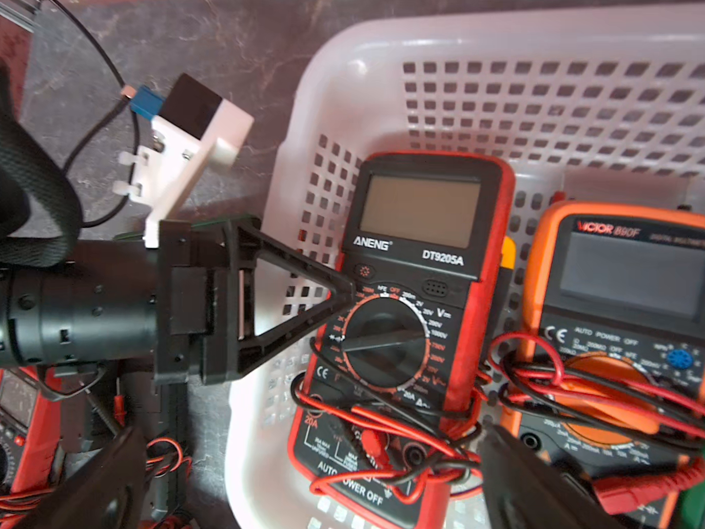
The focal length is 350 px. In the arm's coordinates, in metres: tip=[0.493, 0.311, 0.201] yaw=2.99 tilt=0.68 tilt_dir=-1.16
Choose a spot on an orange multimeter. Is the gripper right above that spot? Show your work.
Orange multimeter: pixel (633, 274)
Where the gripper would land: (381, 374)
Error right in the picture ~ 0.118 m
Error up in the picture ~ 0.049 m
Picture right, in the arm's axes = (cos(yaw), sin(yaw)) = (cos(2.99), sin(2.99)) = (-0.989, 0.151)
Picture up, in the arm's axes = (-sin(yaw), cos(yaw)) = (-0.151, -0.989)
Move = error right * picture right + error up * picture up = 0.118 * (-0.989, 0.151) + 0.049 * (-0.151, -0.989) = (-0.124, -0.031) m
Goal = tip + move = (0.493, 0.311) + (-0.124, -0.031) = (0.369, 0.280) m
Distance to move = sqrt((-0.124)**2 + (-0.031)**2) = 0.128 m
Lined up (within 0.02 m)? 0.128 >= 0.02, so no
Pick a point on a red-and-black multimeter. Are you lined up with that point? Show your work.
Red-and-black multimeter: pixel (425, 231)
Where the gripper would land: (381, 374)
Error right in the picture ~ 0.022 m
Error up in the picture ~ 0.071 m
Picture right, in the arm's axes = (cos(yaw), sin(yaw)) = (cos(2.99), sin(2.99)) = (-0.989, 0.151)
Picture up, in the arm's axes = (-sin(yaw), cos(yaw)) = (-0.151, -0.989)
Move = error right * picture right + error up * picture up = 0.022 * (-0.989, 0.151) + 0.071 * (-0.151, -0.989) = (-0.032, -0.067) m
Goal = tip + move = (0.493, 0.311) + (-0.032, -0.067) = (0.461, 0.244) m
Distance to move = sqrt((-0.032)**2 + (-0.067)**2) = 0.074 m
Lined up (within 0.02 m)? 0.074 >= 0.02, so no
